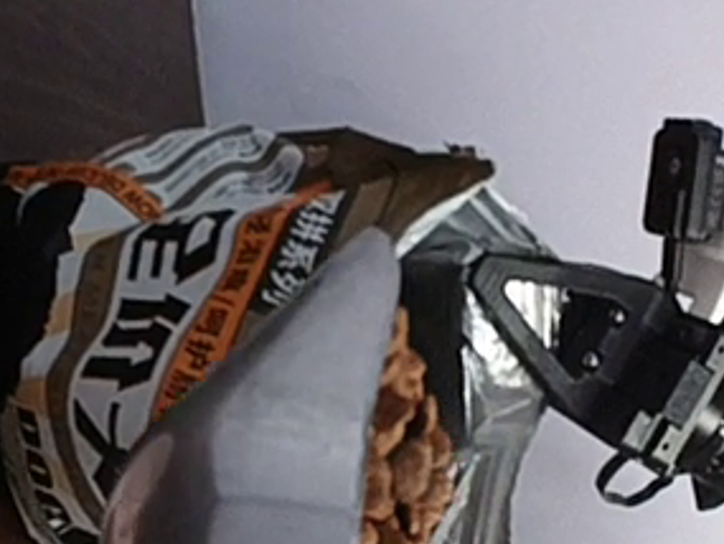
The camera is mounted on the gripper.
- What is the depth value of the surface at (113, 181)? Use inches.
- 14.8 inches
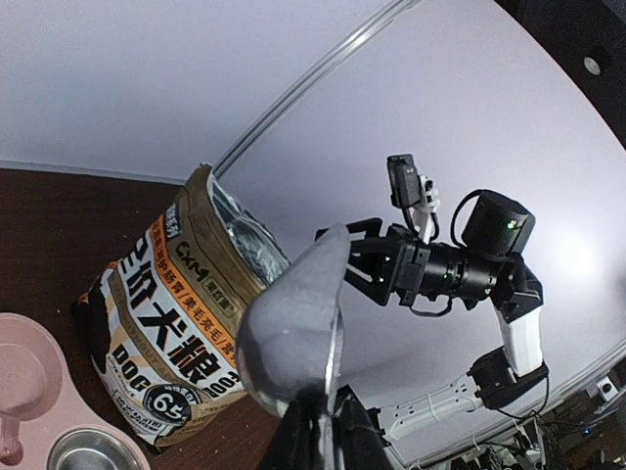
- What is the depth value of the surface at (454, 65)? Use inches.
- 27.0 inches
